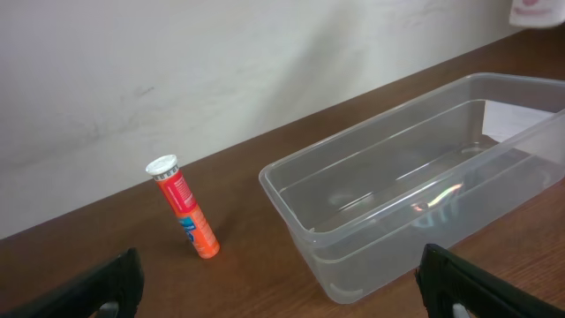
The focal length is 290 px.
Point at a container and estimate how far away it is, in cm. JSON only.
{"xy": [399, 185], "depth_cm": 37.2}
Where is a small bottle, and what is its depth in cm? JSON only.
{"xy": [161, 168], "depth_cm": 29.2}
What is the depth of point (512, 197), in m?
0.290
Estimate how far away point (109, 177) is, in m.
0.575
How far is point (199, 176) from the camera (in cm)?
55.1
